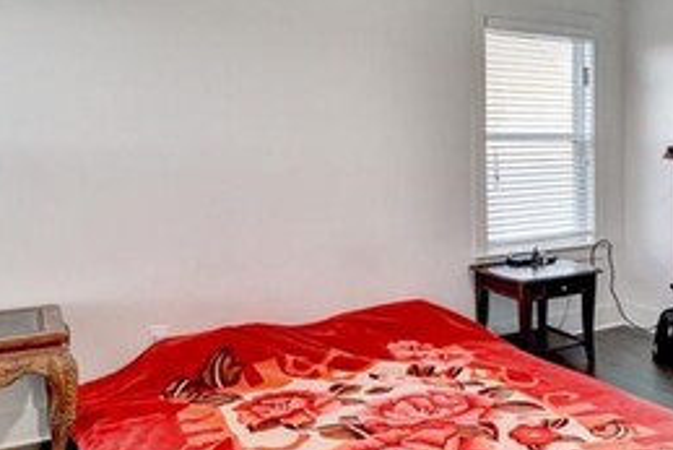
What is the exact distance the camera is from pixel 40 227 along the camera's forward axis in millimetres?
3600

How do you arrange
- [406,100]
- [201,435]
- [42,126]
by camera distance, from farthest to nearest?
1. [406,100]
2. [42,126]
3. [201,435]

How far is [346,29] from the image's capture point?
4066 mm

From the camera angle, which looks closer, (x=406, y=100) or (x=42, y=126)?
(x=42, y=126)

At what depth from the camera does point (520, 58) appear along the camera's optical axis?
4.62 metres

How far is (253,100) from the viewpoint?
391 centimetres

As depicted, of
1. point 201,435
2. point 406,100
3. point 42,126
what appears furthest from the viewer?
point 406,100

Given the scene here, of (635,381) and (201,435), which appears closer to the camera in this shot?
(201,435)

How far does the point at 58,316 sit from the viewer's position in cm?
325

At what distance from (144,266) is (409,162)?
1.54 m

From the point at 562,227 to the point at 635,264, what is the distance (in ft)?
2.08

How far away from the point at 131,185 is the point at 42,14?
874mm

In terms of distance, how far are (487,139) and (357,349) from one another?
62.7 inches

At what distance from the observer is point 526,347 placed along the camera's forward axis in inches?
162

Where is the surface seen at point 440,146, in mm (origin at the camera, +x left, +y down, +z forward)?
(-652, -485, 4372)

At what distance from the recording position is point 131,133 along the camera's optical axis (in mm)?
3701

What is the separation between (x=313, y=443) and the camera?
2811 mm

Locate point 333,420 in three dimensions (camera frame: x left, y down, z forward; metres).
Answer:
(-0.02, 0.74, 3.01)

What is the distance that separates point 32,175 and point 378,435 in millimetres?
1957

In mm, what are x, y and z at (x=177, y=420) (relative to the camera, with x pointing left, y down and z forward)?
(583, 740, 3156)

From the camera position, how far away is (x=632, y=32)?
4.86 m

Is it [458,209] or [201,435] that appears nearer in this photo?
[201,435]

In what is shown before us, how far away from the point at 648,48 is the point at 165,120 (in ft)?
10.7
